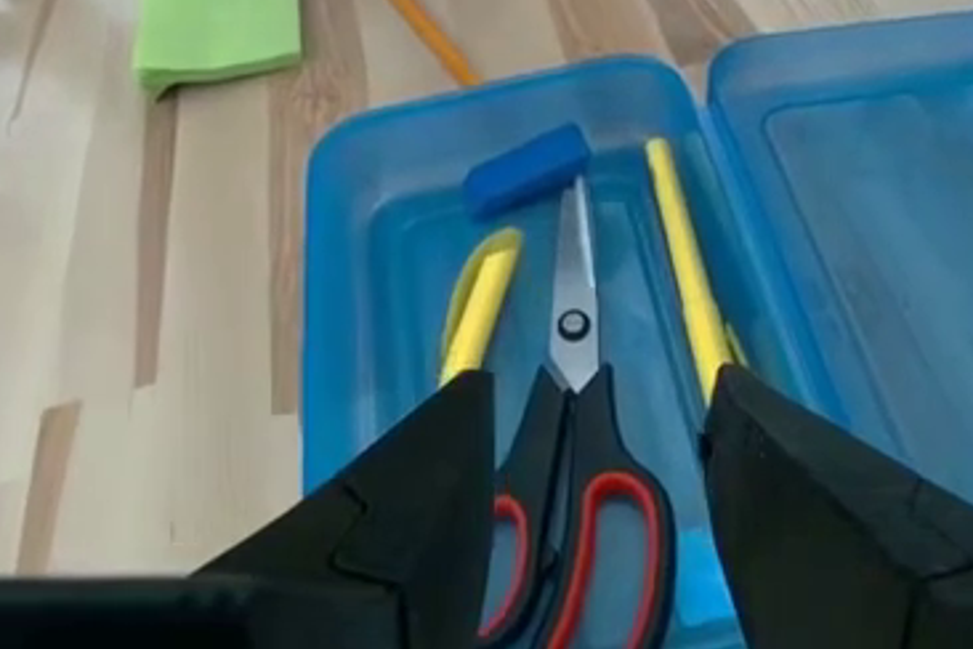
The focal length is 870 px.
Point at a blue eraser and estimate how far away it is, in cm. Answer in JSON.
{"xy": [525, 171], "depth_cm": 32.8}
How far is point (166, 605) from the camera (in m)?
0.034
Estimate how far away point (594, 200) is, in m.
0.328
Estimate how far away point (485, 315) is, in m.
0.294
